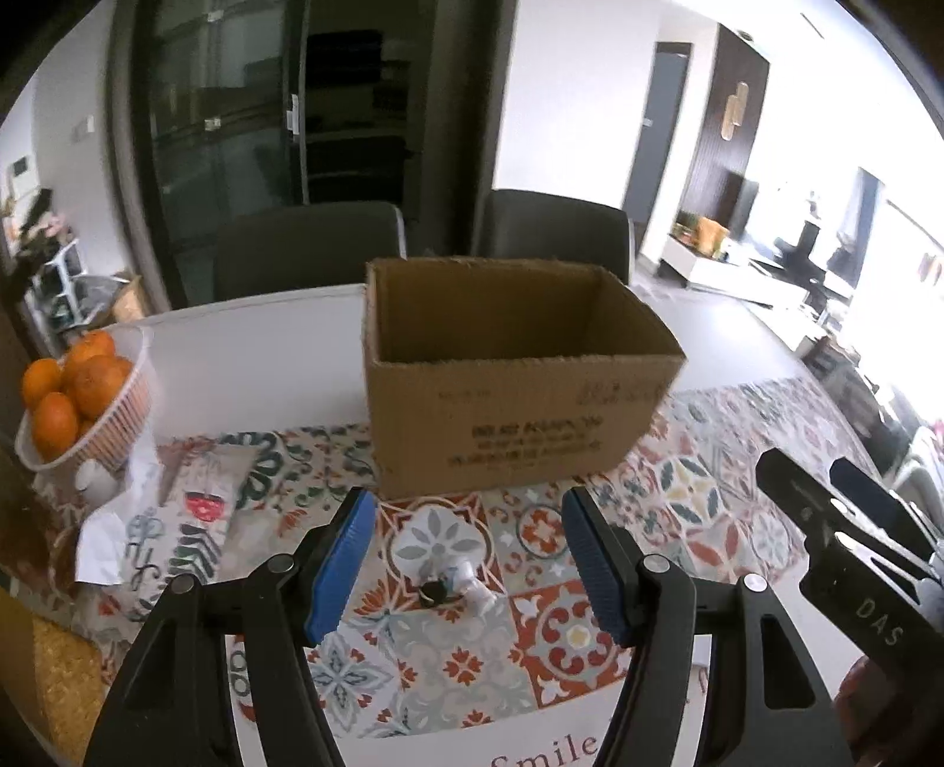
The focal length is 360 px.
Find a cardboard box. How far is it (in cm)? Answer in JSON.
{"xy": [506, 374], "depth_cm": 21.4}
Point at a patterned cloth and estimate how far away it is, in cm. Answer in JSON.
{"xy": [401, 666], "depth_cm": 21.0}
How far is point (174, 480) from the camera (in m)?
0.219
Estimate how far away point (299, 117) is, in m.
0.915
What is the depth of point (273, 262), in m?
0.542
